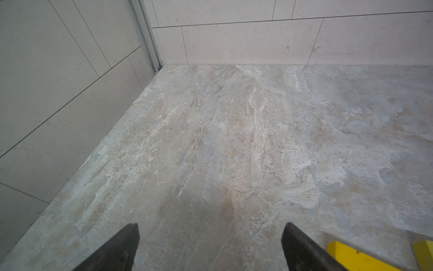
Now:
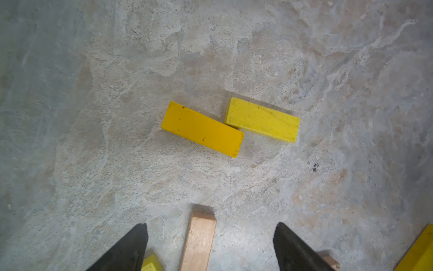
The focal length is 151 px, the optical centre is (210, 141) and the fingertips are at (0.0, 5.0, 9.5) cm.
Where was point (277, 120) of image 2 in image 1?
out of view
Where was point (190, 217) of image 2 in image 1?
out of view
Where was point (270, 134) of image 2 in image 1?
out of view
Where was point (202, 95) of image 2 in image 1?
[364, 234]
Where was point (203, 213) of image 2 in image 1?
out of view
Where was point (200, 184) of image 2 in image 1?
out of view
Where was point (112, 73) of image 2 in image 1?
[252, 205]
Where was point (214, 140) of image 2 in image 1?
out of view
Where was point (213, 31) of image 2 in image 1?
[345, 164]
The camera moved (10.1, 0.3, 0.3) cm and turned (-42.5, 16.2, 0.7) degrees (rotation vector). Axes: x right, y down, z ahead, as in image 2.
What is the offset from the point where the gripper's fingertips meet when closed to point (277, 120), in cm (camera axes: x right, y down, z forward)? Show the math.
In image 1: out of view, so can't triangulate
Estimated depth ~ 17.3 cm
Right of the camera ~ 7.7 cm
Down from the camera ~ -2.2 cm
From the fingertips = (right, down, depth) - fingertips = (7.7, -2.2, 17.3) - (0.0, 5.0, 9.5) = (7.7, -7.2, 7.8) cm
Would closing now pinch that exact spot? no
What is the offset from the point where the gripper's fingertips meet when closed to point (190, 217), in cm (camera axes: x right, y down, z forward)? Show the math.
In image 1: out of view, so can't triangulate
Estimated depth ~ 16.9 cm
Right of the camera ~ -2.2 cm
Down from the camera ~ 7.9 cm
From the fingertips = (right, down, depth) - fingertips = (-2.2, 7.9, 16.9) - (0.0, 5.0, 9.5) = (-2.2, 2.9, 7.4) cm
Would closing now pinch that exact spot? no
